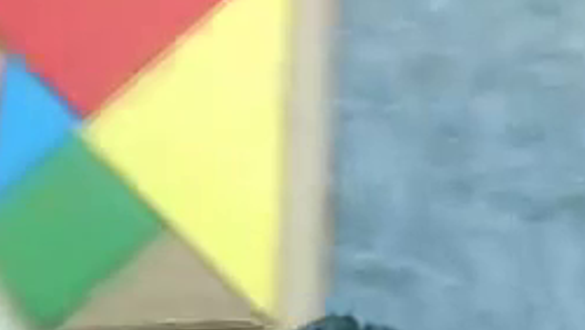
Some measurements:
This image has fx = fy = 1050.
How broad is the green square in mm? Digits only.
34
